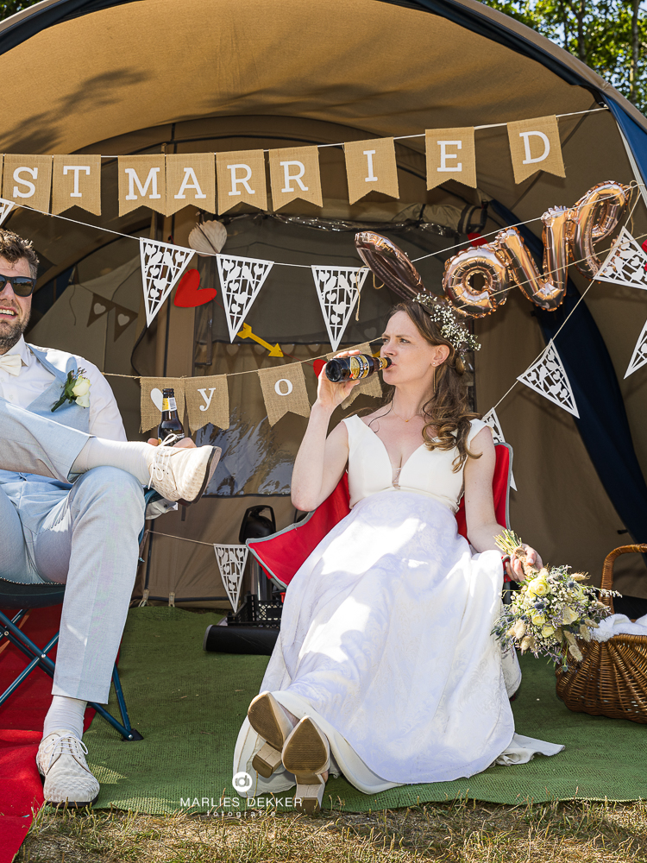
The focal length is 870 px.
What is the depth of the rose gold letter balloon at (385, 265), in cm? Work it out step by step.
Edge pixels: (356, 233), (420, 293)
Real size: about 31.0 cm
Size in pixels = sqrt((420 - 356)^2 + (293 - 233)^2) = 88 px
Distance from the camera = focal length * real size / size in pixels = 870 * 31.0 / 88 = 306.5 cm
